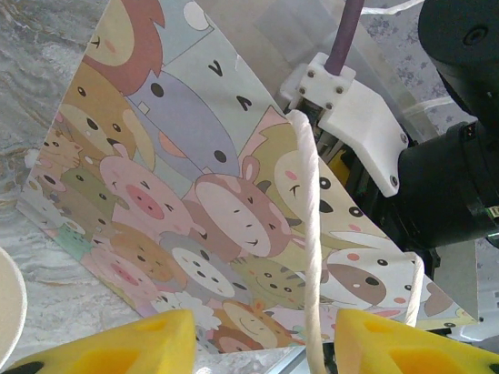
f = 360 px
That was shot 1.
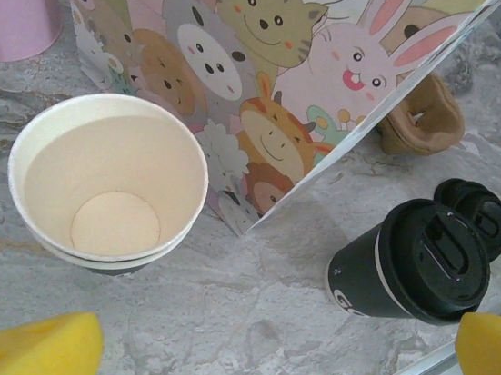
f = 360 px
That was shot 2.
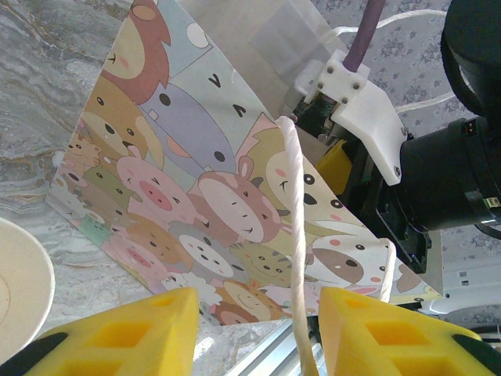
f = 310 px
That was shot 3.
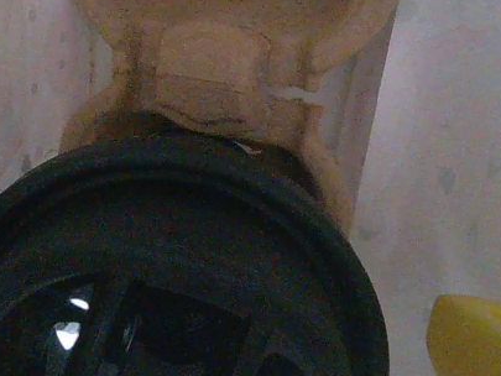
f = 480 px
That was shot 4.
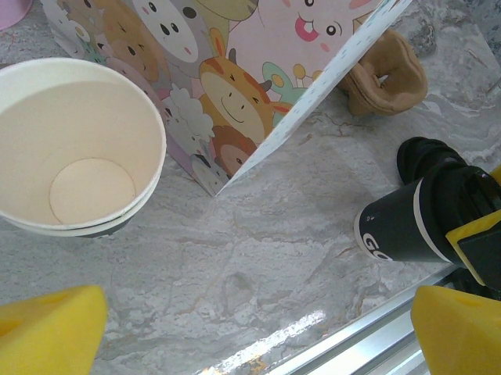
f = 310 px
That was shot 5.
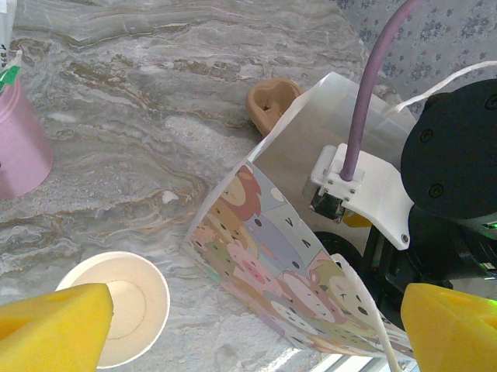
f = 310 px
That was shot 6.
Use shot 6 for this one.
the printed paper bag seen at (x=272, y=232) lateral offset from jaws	Right 1.1 centimeters.
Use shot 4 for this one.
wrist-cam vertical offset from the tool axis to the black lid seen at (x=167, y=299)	Up 0.9 centimeters.
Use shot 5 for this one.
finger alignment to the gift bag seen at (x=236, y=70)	Left 1.2 centimeters / up 5.8 centimeters.
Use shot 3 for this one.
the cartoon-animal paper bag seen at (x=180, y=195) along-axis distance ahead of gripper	10.3 centimeters.
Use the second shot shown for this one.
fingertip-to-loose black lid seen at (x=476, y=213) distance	36.8 centimeters.
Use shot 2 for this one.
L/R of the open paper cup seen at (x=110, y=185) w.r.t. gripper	Left.
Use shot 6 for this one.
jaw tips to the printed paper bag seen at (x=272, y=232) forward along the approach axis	9.9 centimeters.
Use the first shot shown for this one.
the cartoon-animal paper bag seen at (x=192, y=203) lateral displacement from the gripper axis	Left 3.8 centimeters.
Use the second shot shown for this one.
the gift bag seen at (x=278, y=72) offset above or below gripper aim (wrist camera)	Up 5.3 centimeters.
